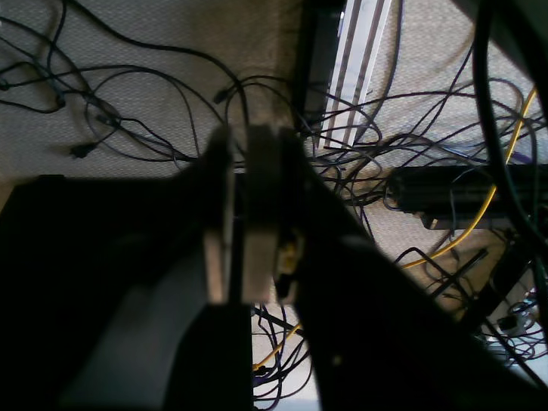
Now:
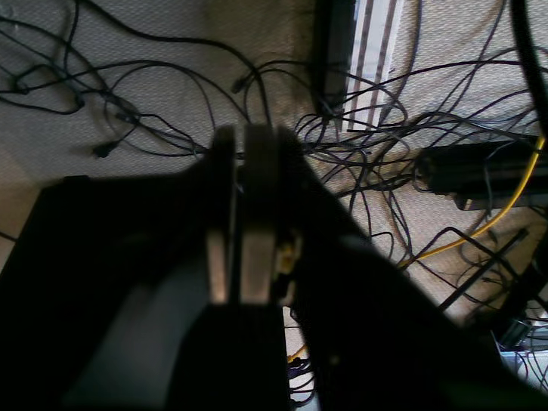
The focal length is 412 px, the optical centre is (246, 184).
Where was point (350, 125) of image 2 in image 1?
[326, 143]
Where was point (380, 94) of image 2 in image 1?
[357, 114]
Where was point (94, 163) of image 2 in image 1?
[71, 163]
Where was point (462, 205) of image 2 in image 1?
[428, 224]
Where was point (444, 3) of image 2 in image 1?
[421, 32]
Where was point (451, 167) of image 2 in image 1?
[420, 187]
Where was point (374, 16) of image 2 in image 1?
[355, 41]
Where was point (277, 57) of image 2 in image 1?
[260, 72]
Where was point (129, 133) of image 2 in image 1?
[109, 135]
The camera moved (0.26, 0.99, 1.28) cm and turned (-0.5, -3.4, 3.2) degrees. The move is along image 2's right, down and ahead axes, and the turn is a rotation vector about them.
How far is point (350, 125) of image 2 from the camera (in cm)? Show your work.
Match in image 1: (326, 143)
Lens distortion: small
Without the rotation = (326, 143) rotated by (0.5, 3.4, -3.2) degrees = (349, 134)
Shift in y = 134 − 125 = 9 px, too small to triangulate
Depth ≈ 68.6 cm
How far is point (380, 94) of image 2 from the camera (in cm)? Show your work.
Match in image 1: (357, 114)
Lens distortion: small
Without the rotation = (357, 114) rotated by (0.5, 3.4, -3.2) degrees = (380, 102)
Shift in y = 102 − 94 = 8 px, too small to triangulate
Depth ≈ 63.5 cm
